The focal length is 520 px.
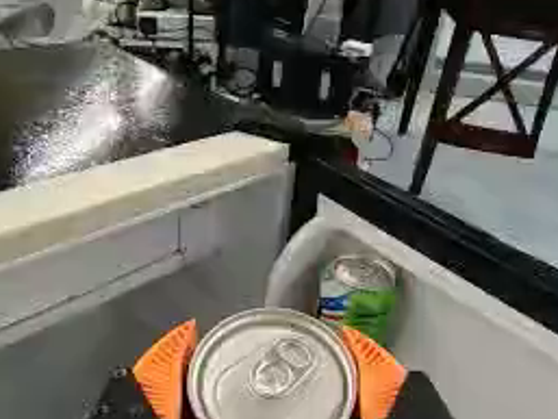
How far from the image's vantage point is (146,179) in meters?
0.387

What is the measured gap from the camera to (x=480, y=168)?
8.389 feet

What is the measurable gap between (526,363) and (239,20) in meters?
3.230

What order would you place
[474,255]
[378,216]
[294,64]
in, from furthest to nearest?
[294,64], [378,216], [474,255]

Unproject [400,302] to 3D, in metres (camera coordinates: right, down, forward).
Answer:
(0.099, 0.076, 0.415)

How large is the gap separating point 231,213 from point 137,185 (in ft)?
0.399

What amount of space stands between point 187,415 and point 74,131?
35.9 centimetres

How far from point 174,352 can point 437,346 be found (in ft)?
0.907

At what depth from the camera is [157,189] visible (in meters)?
0.386

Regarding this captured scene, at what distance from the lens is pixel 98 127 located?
1.546ft

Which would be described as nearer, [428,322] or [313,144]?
[428,322]

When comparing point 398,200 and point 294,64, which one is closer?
point 398,200

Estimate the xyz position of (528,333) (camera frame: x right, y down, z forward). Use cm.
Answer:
(16.5, 8.2, 33.6)

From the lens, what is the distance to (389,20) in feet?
10.953

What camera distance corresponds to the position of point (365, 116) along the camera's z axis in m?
1.910

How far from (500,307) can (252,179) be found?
223mm

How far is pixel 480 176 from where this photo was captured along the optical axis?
2464 mm

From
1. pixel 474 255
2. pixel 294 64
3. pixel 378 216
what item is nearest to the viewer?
pixel 474 255

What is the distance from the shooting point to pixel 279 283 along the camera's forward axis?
0.442 m

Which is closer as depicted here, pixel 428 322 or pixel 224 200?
pixel 428 322

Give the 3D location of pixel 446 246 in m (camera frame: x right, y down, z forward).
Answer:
(0.122, 0.028, 0.378)

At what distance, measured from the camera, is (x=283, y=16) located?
2792 millimetres

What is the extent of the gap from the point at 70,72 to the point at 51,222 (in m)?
0.315
